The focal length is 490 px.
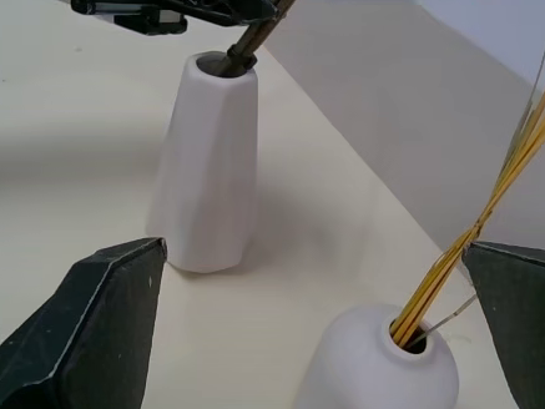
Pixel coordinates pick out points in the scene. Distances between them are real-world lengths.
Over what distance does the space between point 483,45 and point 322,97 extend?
0.338 meters

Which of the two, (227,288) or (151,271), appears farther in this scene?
(227,288)

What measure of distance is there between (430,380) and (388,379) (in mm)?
21

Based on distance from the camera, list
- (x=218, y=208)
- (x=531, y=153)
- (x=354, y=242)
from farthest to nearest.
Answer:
(x=354, y=242), (x=218, y=208), (x=531, y=153)

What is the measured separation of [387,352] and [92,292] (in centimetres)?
18.7

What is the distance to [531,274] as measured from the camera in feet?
0.260

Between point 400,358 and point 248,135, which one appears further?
point 248,135

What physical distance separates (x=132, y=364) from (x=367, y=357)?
0.170m

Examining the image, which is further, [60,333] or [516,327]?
[516,327]

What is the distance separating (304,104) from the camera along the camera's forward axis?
58.2cm

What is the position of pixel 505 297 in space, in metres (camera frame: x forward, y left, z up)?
(0.087, -0.042, -0.017)

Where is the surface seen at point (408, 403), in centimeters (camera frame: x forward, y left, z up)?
(22.3, -6.2, -9.1)

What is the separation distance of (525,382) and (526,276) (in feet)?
0.059

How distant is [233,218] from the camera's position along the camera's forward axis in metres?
0.328

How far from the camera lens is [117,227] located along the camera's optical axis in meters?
0.378

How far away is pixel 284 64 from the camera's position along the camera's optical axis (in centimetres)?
64.8

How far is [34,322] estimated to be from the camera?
0.065 m

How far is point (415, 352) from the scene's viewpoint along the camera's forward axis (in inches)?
9.21

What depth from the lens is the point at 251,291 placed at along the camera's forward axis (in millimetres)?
360

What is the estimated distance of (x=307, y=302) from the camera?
361 mm

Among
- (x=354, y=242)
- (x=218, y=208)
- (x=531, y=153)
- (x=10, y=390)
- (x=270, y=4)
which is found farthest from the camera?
(x=354, y=242)

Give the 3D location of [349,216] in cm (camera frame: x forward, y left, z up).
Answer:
(44.4, -7.0, -1.1)

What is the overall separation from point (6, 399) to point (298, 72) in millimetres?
617
